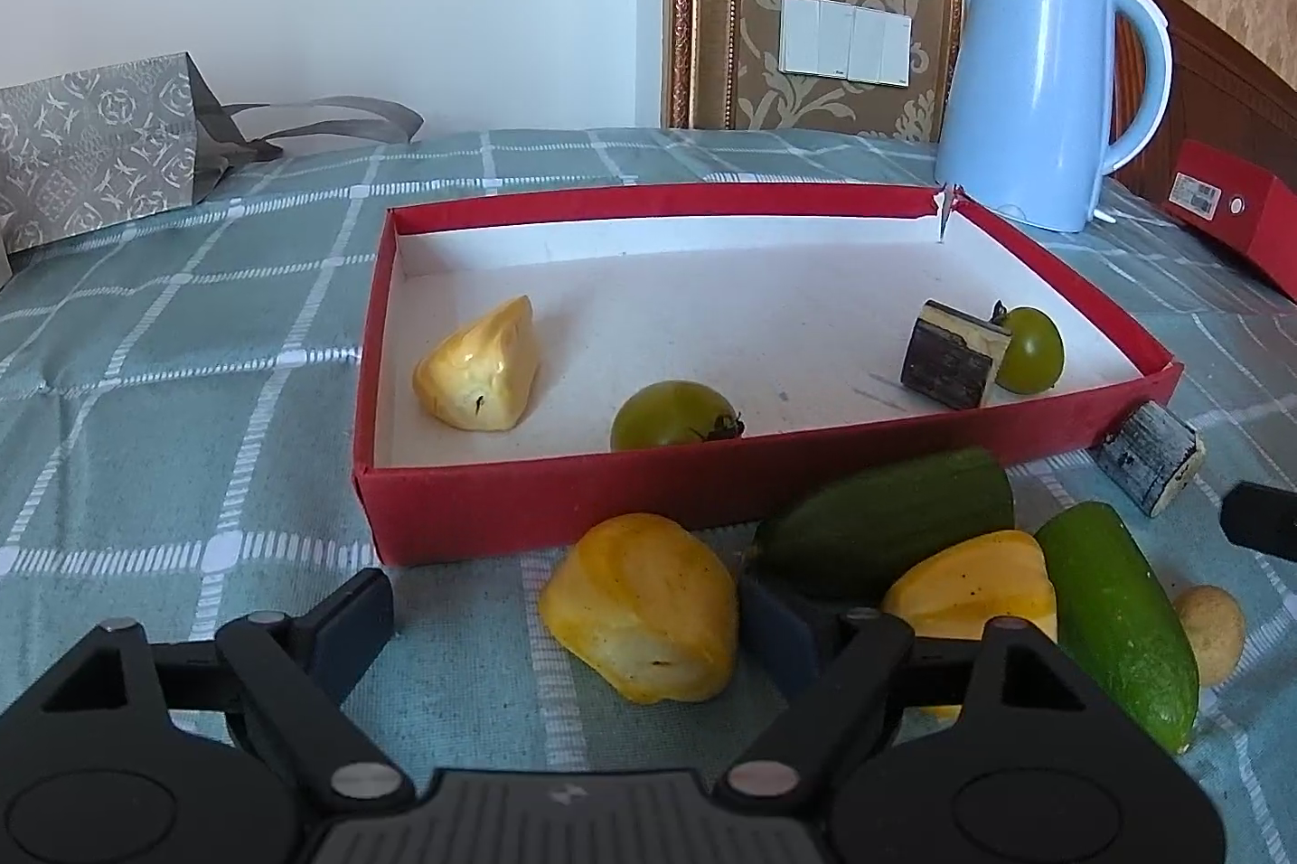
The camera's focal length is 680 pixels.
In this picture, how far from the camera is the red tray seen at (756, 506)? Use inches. It's 7.0 inches away.
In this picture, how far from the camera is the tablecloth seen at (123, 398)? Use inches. It's 9.4 inches away.
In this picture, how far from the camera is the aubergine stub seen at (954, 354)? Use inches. It's 8.3 inches away.
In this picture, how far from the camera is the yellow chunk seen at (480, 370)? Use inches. It's 8.0 inches away.
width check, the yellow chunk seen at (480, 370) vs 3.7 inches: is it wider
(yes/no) no
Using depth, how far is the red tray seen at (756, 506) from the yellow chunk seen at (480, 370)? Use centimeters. Close to 9.0 centimeters.
